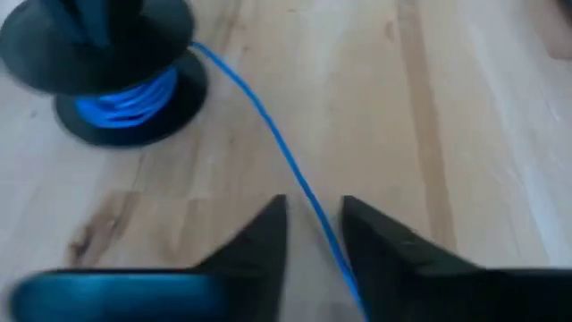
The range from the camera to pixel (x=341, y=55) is 15.0 cm.
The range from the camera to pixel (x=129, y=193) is 10.4 cm.
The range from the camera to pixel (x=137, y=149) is 11.4 cm.
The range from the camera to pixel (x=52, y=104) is 12.5 cm.
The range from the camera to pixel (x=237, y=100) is 13.2 cm.
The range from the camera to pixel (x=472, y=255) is 10.4 cm.
